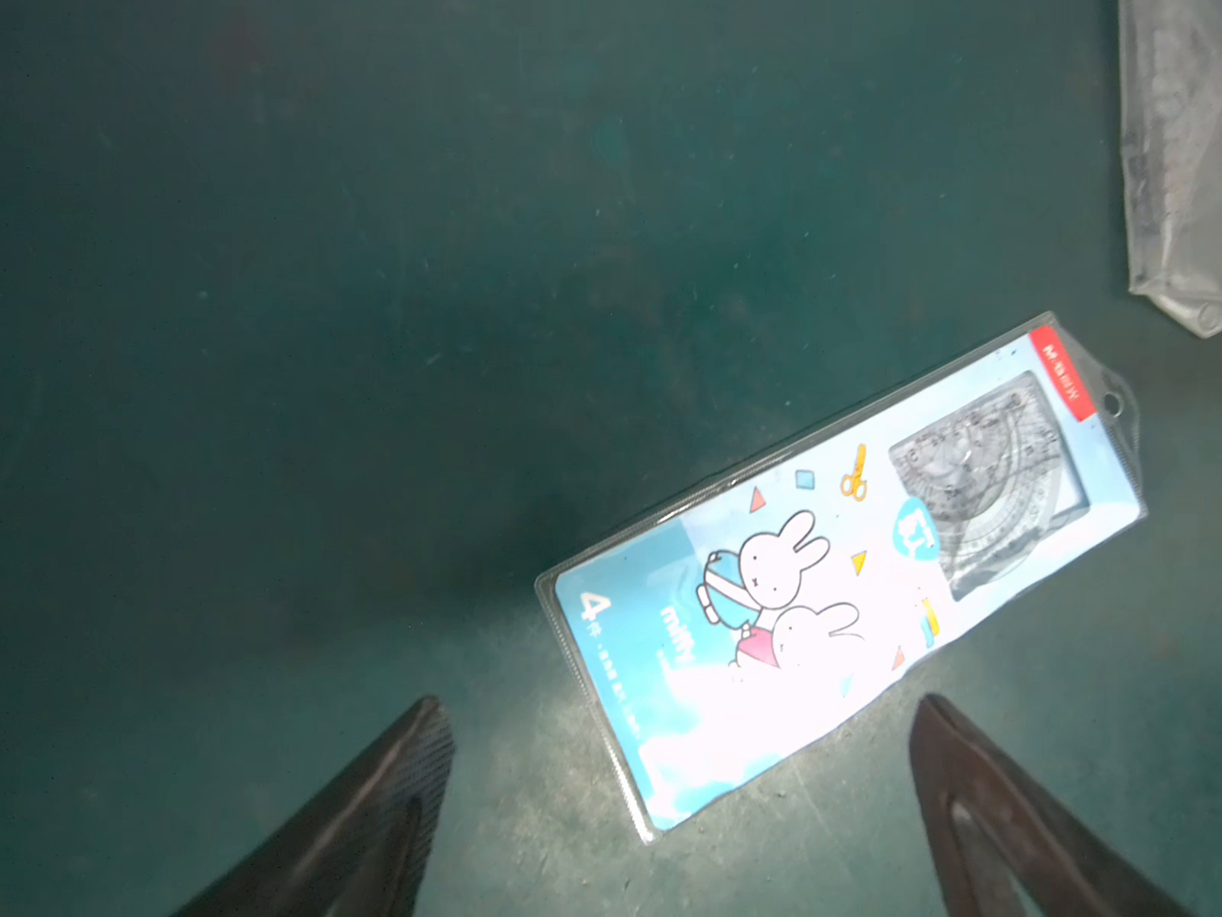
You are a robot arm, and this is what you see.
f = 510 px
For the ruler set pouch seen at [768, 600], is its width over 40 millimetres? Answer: yes
